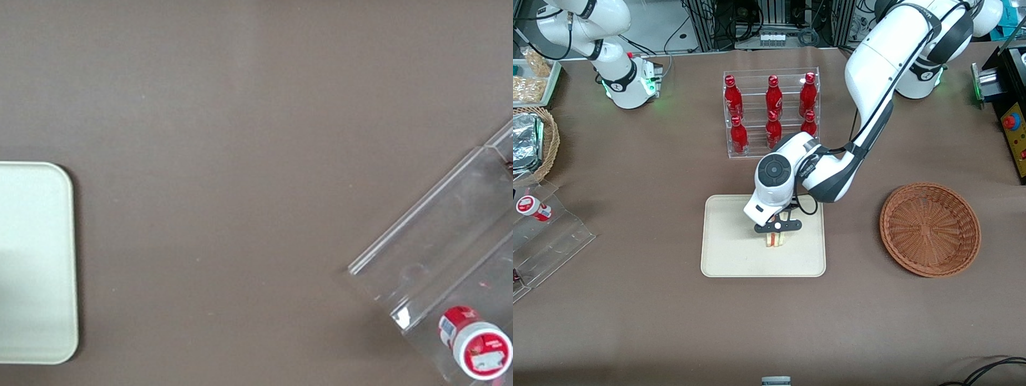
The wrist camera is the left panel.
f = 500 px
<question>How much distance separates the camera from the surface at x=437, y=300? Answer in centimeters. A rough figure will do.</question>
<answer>about 58 cm</answer>
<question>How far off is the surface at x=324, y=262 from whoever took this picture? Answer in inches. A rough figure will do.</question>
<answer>about 24 in</answer>
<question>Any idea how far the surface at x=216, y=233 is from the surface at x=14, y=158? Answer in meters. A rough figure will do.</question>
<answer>about 0.26 m</answer>
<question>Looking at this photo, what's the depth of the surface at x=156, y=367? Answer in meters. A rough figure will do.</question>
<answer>about 0.64 m</answer>
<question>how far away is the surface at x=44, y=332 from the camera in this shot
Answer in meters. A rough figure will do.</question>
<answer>about 0.65 m</answer>
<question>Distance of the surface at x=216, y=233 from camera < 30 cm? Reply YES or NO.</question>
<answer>NO</answer>
